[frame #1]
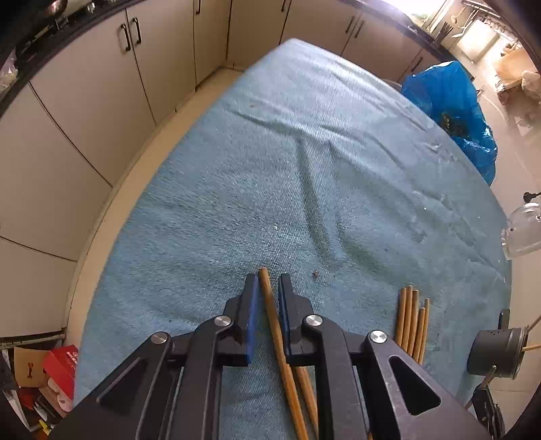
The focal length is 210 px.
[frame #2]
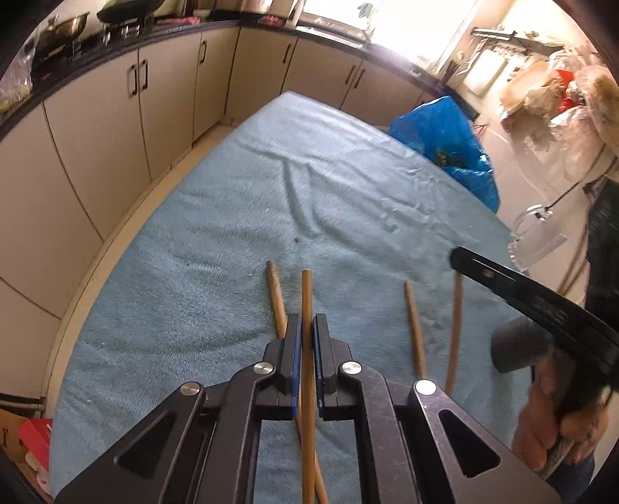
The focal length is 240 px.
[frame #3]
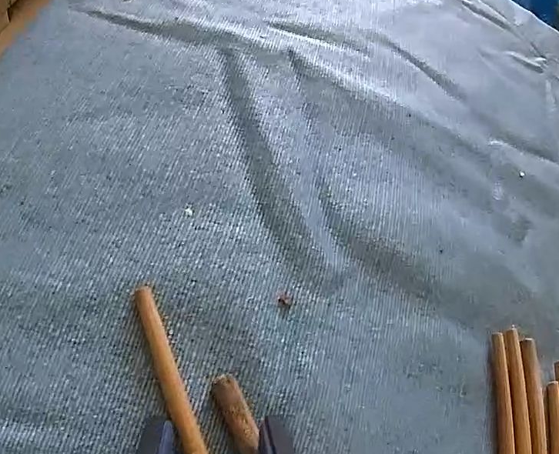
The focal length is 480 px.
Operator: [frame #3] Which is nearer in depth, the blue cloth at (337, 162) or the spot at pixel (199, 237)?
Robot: the spot at pixel (199, 237)
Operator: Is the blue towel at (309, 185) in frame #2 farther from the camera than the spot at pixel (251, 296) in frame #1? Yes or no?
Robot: yes
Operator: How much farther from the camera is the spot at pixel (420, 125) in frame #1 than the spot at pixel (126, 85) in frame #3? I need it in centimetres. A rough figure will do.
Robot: 6 centimeters
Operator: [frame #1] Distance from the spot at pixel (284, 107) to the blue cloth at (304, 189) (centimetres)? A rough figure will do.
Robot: 9 centimeters
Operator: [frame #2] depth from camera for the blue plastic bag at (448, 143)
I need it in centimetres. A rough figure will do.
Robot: 61 centimeters
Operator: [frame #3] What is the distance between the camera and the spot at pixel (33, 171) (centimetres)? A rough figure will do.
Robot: 14 centimeters
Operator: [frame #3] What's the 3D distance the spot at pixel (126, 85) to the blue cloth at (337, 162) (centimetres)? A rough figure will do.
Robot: 9 centimeters
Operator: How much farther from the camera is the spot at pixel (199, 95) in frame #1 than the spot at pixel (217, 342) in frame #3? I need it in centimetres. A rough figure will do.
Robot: 95 centimeters
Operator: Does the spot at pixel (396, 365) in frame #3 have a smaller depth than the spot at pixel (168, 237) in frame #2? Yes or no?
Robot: yes
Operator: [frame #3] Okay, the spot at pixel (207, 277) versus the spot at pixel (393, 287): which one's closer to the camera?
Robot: the spot at pixel (207, 277)
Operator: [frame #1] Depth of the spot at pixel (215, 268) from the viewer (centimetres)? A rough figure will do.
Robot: 13 centimeters
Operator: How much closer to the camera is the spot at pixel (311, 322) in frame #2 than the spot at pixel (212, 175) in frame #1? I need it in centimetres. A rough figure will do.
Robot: 3 centimeters
